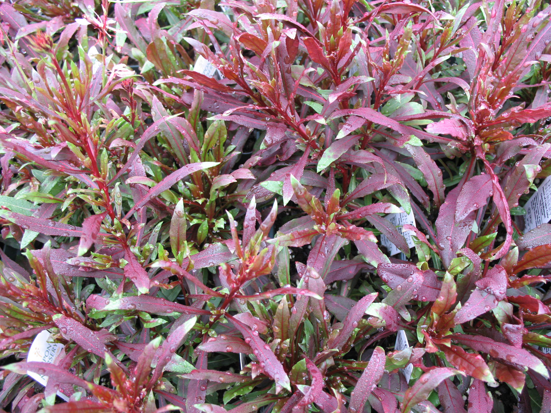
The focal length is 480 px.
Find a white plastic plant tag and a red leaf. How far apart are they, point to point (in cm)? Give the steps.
White plastic plant tag: pixel (44, 356), depth ≈ 29.0 cm
Red leaf: pixel (141, 305), depth ≈ 27.7 cm
Offset across the image ≈ 7.0 cm
Depth offset = 29.0 - 27.7 = 1.3 cm
Distance = sqrt(offset across the image^2 + depth offset^2) = sqrt(7.0^2 + 1.3^2) = 7.1 cm
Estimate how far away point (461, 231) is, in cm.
29.8
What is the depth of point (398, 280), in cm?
28.5
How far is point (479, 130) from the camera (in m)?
0.301
